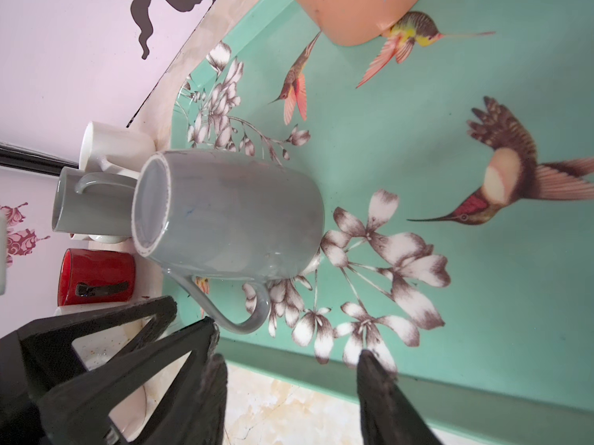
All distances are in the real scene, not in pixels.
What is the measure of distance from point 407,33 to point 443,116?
0.203 feet

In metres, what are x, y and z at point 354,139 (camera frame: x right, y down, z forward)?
(0.040, -0.054, 0.186)

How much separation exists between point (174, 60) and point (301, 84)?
1.119 feet

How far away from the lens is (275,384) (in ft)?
0.694

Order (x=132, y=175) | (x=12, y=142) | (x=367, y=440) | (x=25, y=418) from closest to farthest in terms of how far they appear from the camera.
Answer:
(x=367, y=440) < (x=25, y=418) < (x=132, y=175) < (x=12, y=142)

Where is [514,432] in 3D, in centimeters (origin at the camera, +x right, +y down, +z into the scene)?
(8.6, 7.8, 10.9)

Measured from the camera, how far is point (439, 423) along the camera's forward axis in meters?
0.124

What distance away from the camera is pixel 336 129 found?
0.197 metres

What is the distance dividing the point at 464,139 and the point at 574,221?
5.6 cm

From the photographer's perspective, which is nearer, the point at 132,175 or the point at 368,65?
the point at 368,65

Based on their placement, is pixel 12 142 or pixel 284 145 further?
pixel 12 142

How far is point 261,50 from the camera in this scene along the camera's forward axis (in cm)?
27.2

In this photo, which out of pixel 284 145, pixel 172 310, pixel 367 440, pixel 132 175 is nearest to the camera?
pixel 367 440

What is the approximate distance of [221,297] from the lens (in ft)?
0.879

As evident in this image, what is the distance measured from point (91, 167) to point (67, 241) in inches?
18.15

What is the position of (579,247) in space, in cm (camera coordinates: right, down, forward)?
(11.4, 0.9, 11.0)

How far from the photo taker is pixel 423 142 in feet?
0.507

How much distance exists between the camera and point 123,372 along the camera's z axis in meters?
0.123

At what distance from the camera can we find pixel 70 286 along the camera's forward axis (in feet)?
1.194

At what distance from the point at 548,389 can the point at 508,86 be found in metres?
0.127

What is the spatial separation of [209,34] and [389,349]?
0.421 meters

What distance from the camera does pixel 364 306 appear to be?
0.167 metres

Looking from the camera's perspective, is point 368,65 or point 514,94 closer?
point 514,94
